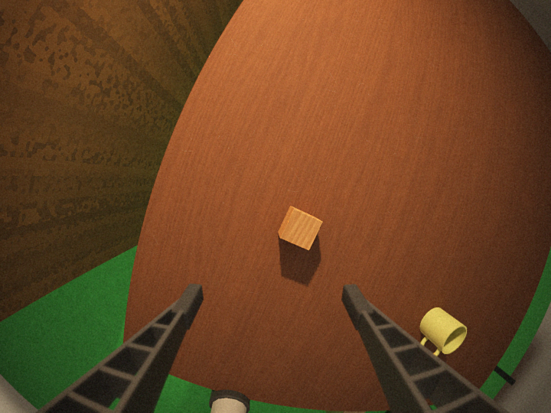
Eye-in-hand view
From the hand camera's perspective, the mug is offset from the gripper centerline by 23.8 cm down.
To bring the tool in line with the mug, nudge it right.
Measured in the wrist cam image, pixel (421, 99)'s vertical distance from the end effector's aim line is 19.5 cm up.
